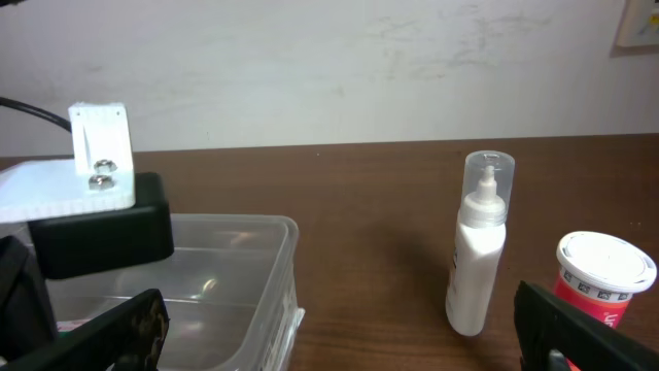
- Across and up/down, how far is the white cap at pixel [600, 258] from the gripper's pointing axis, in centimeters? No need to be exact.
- Right by 15 centimeters, down by 4 centimeters
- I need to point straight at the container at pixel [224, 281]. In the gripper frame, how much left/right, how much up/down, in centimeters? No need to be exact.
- Left by 10 centimeters, down by 14 centimeters
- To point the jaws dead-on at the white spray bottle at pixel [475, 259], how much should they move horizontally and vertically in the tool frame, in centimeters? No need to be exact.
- Right by 10 centimeters, down by 7 centimeters
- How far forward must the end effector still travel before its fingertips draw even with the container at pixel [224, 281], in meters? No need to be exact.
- 0.18 meters
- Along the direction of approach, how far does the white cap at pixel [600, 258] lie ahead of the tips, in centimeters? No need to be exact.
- 8 centimeters
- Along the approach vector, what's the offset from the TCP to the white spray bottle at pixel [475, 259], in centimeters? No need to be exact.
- 11 centimeters
